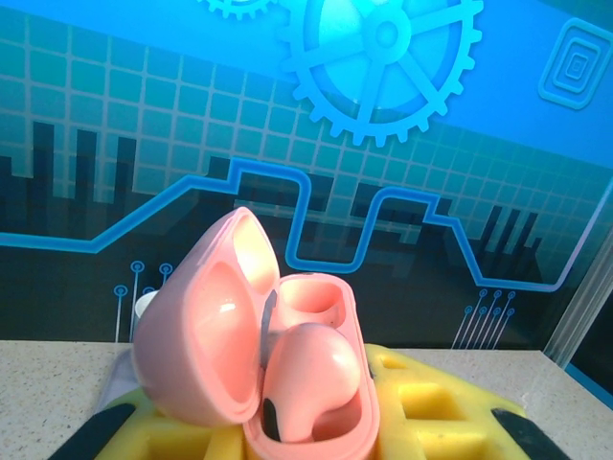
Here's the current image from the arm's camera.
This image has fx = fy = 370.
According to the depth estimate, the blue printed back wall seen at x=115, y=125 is 0.44 metres from the camera.
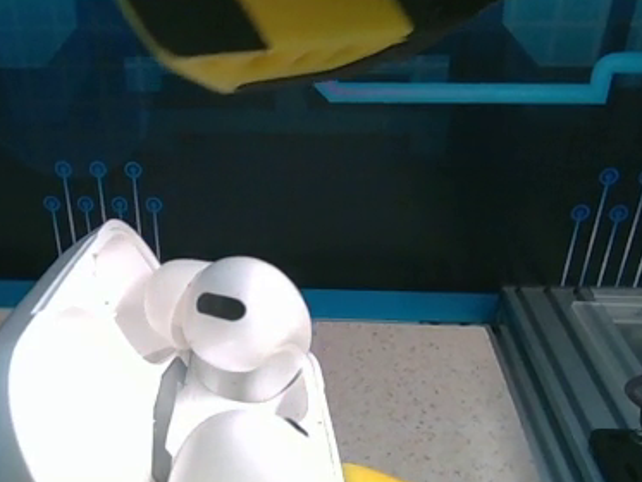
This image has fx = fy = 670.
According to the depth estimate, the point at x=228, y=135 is 0.65 metres from the camera.
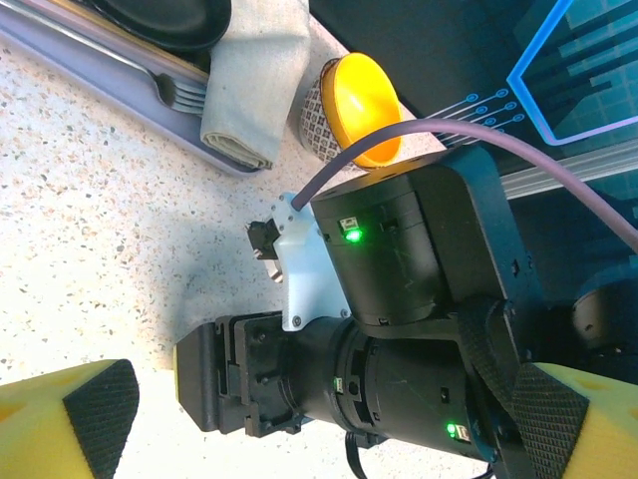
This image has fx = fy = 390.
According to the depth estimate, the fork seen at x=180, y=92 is 0.30 metres from the camera.
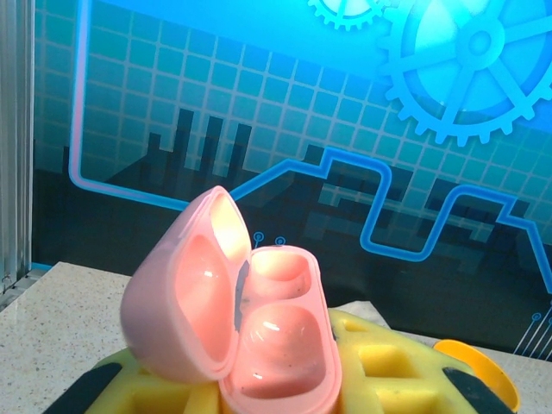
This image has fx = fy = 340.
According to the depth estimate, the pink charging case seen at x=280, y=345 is 0.07 metres from the camera.
